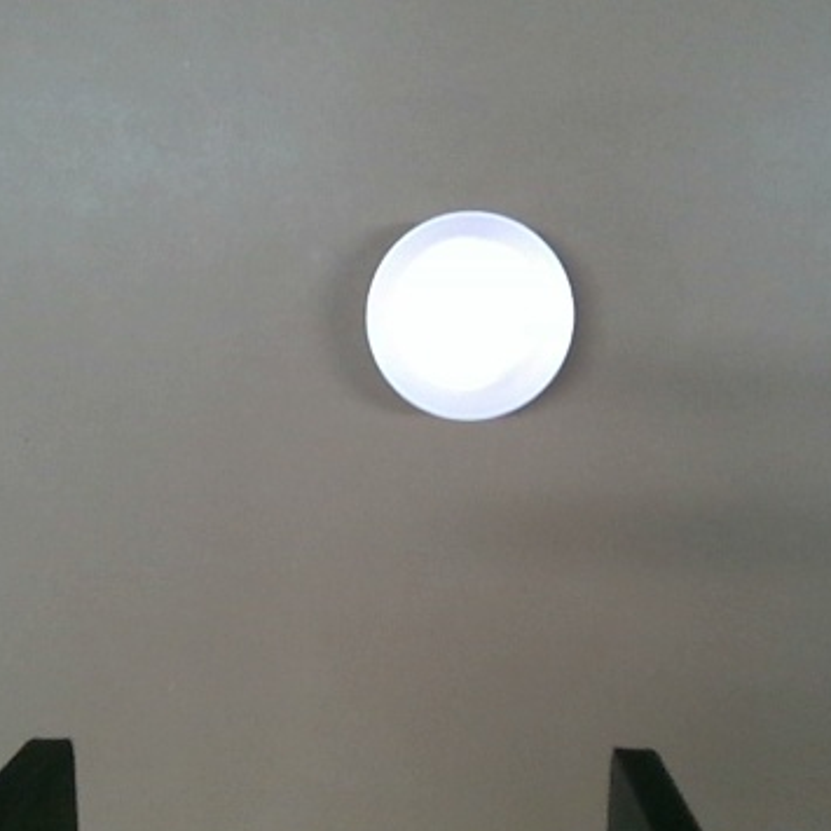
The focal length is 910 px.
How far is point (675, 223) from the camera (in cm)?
54.9
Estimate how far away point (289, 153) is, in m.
0.55
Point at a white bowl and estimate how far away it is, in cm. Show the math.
Pixel: (469, 317)
Endpoints: (470, 211), (470, 420)
Apparent size = 420 - 211 = 209 px
Real size ≈ 12.6 cm
Distance from the camera = focal length × real size / apparent size = 910 × 12.6 / 209 = 54.9 cm
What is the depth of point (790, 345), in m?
0.56
